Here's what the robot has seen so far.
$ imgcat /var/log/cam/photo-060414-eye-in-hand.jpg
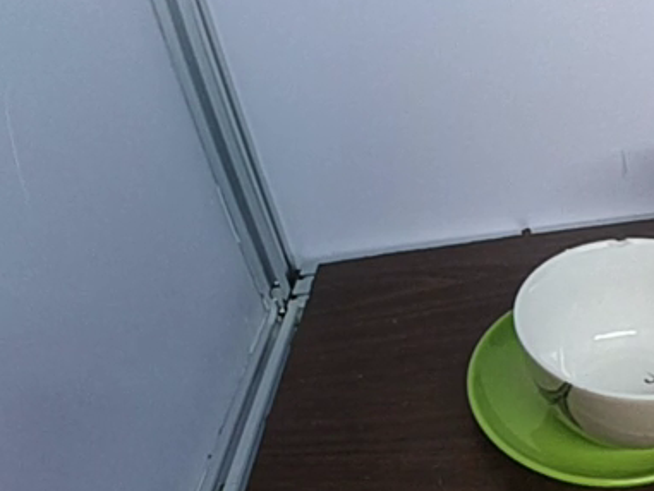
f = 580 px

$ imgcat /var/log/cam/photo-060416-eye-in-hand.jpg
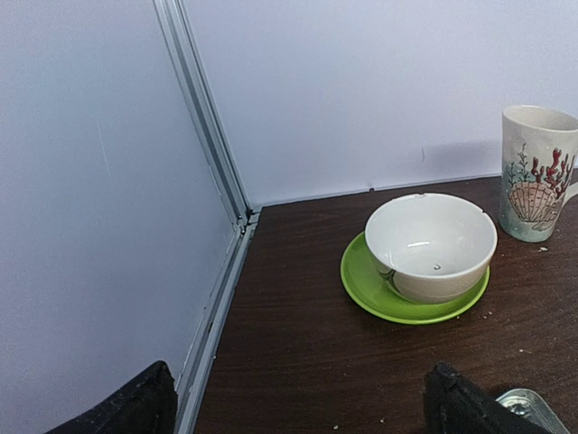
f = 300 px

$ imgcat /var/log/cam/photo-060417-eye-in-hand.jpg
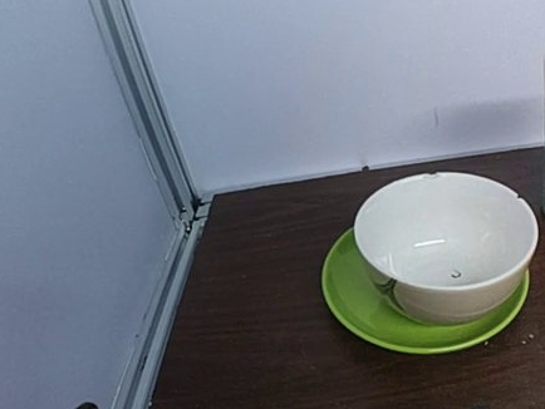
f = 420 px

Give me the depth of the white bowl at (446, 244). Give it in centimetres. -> 29.3 cm
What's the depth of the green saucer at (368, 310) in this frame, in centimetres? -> 28.0 cm
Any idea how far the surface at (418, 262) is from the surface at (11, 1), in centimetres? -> 36.8 cm
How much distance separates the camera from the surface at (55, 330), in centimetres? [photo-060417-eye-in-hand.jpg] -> 26.7 cm
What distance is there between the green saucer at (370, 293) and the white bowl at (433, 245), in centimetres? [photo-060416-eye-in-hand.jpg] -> 8.2 cm
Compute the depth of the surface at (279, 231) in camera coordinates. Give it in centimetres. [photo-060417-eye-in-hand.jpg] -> 40.1 cm
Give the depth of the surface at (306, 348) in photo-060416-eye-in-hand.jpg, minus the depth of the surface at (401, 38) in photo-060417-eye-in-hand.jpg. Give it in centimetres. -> -15.5 cm
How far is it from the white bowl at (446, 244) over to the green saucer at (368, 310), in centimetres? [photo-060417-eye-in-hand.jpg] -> 7.7 cm
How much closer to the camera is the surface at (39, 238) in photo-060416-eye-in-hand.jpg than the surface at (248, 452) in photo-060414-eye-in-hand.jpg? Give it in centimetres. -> 15.9 cm
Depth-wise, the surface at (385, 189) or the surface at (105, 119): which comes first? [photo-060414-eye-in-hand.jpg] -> The surface at (105, 119)
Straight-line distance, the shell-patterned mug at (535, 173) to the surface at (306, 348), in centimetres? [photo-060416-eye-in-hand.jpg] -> 28.0 cm
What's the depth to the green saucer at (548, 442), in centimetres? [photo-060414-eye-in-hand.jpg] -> 25.1 cm
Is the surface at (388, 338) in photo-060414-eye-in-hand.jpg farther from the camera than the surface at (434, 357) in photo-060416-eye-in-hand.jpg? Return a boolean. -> True
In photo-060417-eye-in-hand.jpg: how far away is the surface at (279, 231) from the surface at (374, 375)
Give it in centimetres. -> 18.5 cm
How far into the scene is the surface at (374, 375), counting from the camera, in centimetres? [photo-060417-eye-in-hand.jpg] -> 24.5 cm
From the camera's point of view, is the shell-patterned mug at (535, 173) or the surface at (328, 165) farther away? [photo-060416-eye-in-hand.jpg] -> The surface at (328, 165)
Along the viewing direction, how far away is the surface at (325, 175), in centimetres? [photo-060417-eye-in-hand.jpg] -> 50.0 cm
